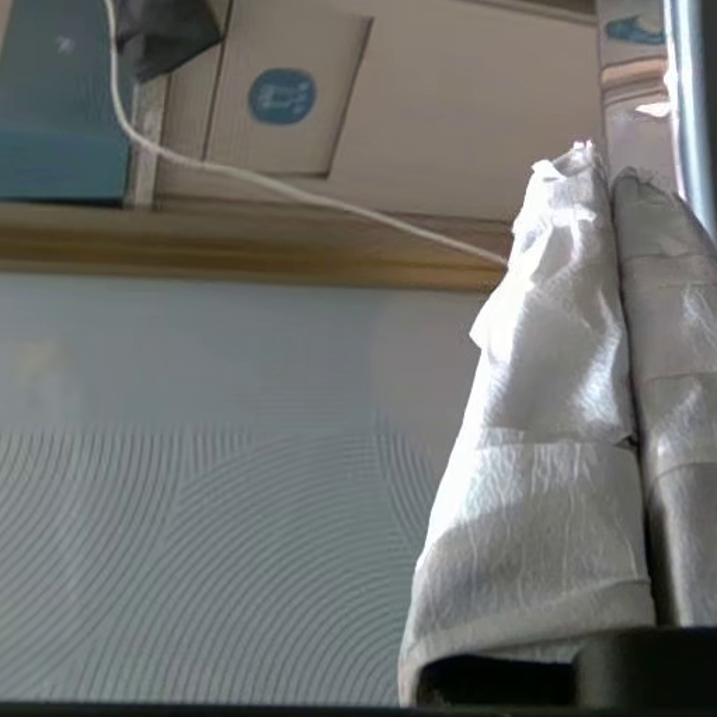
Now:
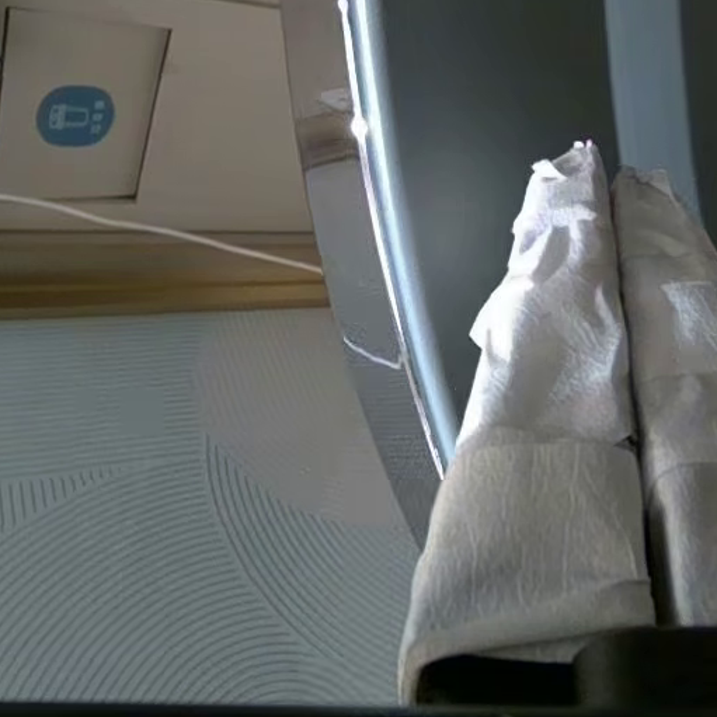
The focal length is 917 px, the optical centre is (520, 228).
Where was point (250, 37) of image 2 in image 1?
[445, 28]
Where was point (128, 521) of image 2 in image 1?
[303, 476]
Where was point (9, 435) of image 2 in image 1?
[205, 386]
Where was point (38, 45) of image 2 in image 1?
[256, 29]
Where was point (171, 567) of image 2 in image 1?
[340, 524]
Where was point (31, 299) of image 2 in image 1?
[231, 264]
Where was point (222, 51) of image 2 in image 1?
[417, 41]
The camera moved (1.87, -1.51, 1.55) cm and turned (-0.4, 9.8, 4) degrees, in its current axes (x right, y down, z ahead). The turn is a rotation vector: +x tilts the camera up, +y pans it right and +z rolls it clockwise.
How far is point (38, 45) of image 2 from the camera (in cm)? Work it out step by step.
Same point in image 1: (256, 29)
Lens distortion: small
Without the rotation = (256, 29) rotated by (0.4, -9.8, -4) degrees = (60, 34)
Disparity in x = 60 - 38 = 22 px
Pixels from centre = 60 - 520 = -460 px
Depth = (focal length * move right - pixels from centre * move ahead) / disparity = (917 * 1.87 - (-460) * 1.55) / 22 = (1714.79 - (-713)) / 22 = 2427.79 / 22 = 110.4 cm
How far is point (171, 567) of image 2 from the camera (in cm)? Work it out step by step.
Same point in image 1: (340, 524)
Lens distortion: small
Without the rotation = (340, 524) rotated by (0.4, -9.8, -4) degrees = (193, 549)
Disparity in x = 193 - 171 = 22 px
Pixels from centre = 193 - 520 = -327 px
Depth = (focal length * move right - pixels from centre * move ahead) / disparity = (917 * 1.87 - (-327) * 1.55) / 22 = (1714.79 - (-506.85)) / 22 = 2221.64 / 22 = 101.0 cm
